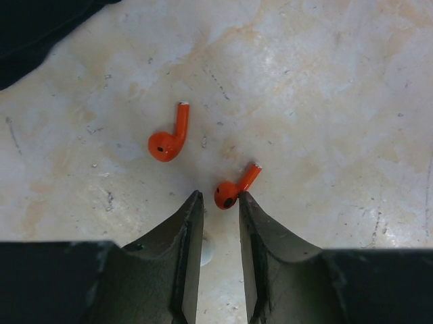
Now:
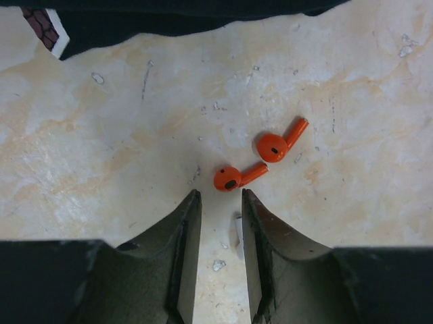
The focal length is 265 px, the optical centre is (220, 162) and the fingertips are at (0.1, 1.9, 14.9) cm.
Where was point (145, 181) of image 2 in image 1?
[67, 223]
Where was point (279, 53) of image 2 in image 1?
[122, 51]
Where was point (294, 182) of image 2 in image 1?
[214, 167]
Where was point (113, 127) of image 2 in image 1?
[11, 188]
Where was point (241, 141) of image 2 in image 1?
[134, 151]
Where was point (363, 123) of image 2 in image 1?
[258, 75]
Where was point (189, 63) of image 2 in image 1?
[42, 103]
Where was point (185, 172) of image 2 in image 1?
[99, 201]
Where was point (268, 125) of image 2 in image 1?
[152, 124]
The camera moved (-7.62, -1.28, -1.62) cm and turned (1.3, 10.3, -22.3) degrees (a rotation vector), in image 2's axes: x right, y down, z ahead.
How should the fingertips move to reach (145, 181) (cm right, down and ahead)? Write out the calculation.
In image 1: (67, 223)
Lens distortion: small
Without the rotation = (67, 223) rotated by (-1.3, -10.3, 22.3) degrees = (-20, 156)
Shift in x = -20 − 145 = -165 px
Pixels from centre = -20 − 220 = -240 px
Depth = (focal length × move right − pixels from centre × move ahead) / shift = (265 × (-7.62) − (-240) × (-1.62)) / (-165) = (-2019.3 − 388.8) / (-165) = -2408.1 / (-165) = 14.6 cm
Right of the camera = (x − centre x) × depth / focal length = (145 − 220) × 14.6 / 265 = -4.1 cm
Down from the camera = (y − centre y) × depth / focal length = (181 − 162) × 14.6 / 265 = 1.0 cm
From the fingertips = (right, down, depth) − fingertips = (-4.1, 1.0, 14.6) − (0.1, 1.9, 14.9) = (-4.2, -0.9, -0.3) cm
Between the fingers? maybe
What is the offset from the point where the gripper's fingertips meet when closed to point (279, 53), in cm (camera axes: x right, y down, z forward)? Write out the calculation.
In image 1: (122, 51)
Lens distortion: small
Without the rotation = (122, 51) rotated by (-1.3, -10.3, 22.3) degrees = (120, 10)
Shift in x = 120 − 279 = -159 px
Pixels from centre = 120 − 220 = -100 px
Depth = (focal length × move right − pixels from centre × move ahead) / shift = (265 × (-7.62) − (-100) × (-1.62)) / (-159) = (-2019.3 − 162) / (-159) = -2181.3 / (-159) = 13.7 cm
Right of the camera = (x − centre x) × depth / focal length = (279 − 220) × 13.7 / 265 = 3.1 cm
Down from the camera = (y − centre y) × depth / focal length = (53 − 162) × 13.7 / 265 = -5.6 cm
From the fingertips = (right, down, depth) − fingertips = (3.1, -5.6, 13.7) − (0.1, 1.9, 14.9) = (3.0, -7.5, -1.2) cm
Between the fingers? no
